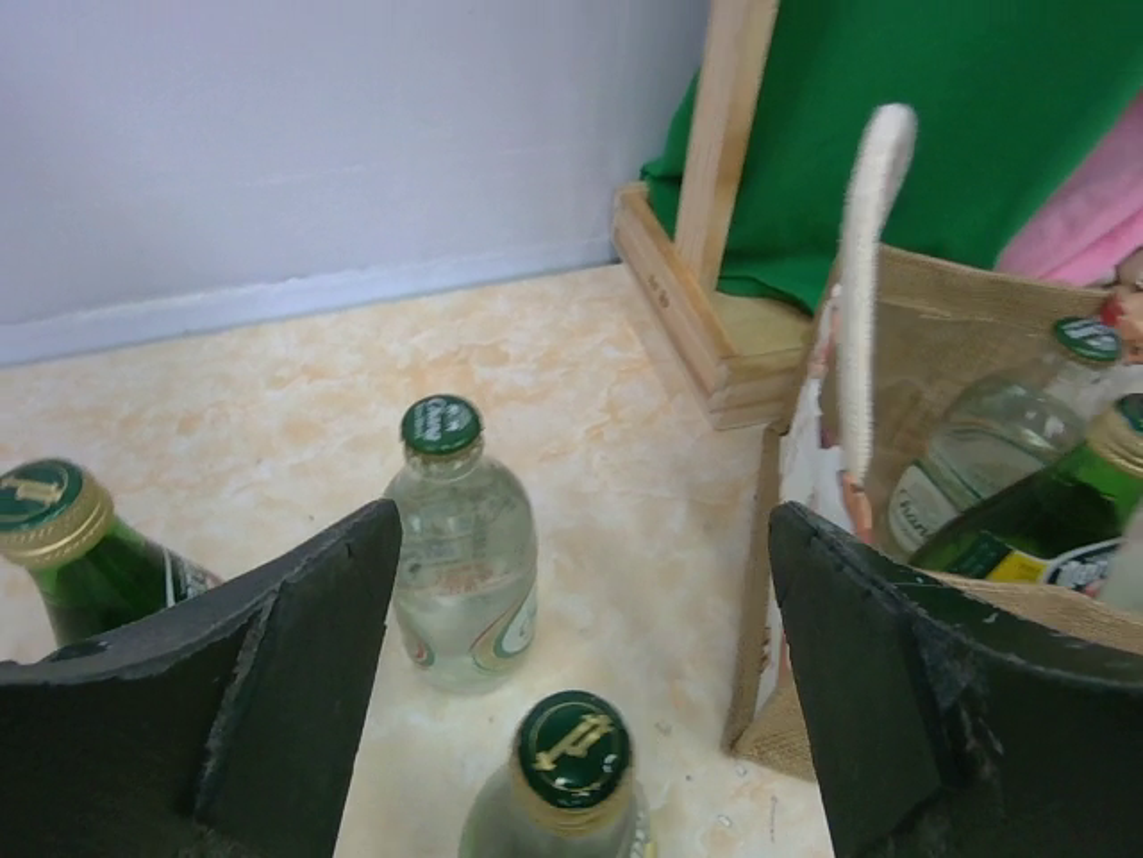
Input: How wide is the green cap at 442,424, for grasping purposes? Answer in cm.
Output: Around 2.6 cm
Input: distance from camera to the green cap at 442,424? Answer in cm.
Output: Around 23.3 cm
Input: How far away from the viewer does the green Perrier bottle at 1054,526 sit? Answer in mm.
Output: Around 254 mm
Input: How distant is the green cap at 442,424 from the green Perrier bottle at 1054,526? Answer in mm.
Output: Around 225 mm
